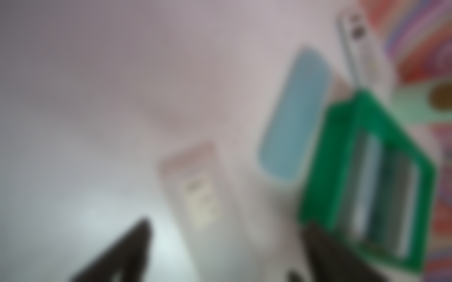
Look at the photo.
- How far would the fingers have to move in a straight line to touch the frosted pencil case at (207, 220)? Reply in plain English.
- 12.9cm.
